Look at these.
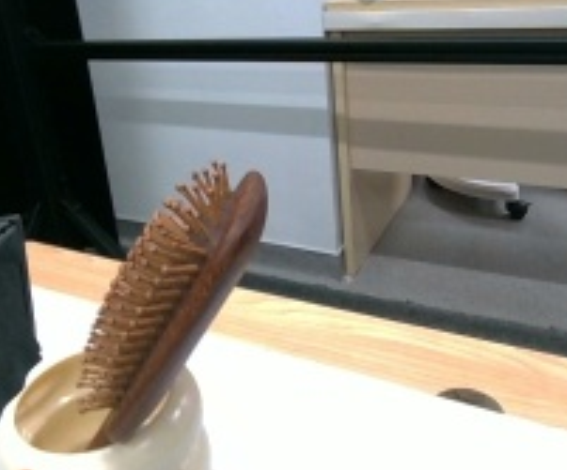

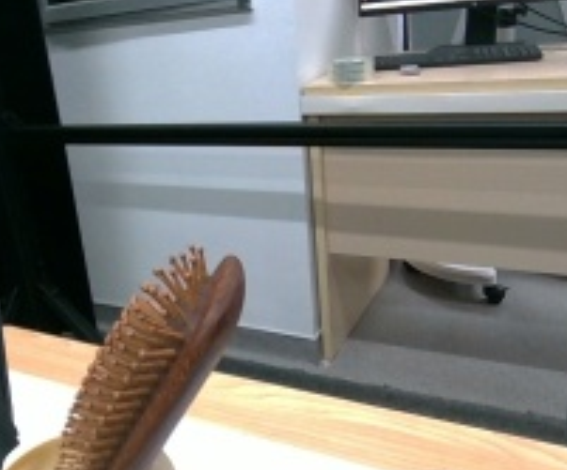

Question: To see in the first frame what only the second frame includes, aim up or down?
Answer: Up

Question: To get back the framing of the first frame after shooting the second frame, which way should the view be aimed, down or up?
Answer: Down

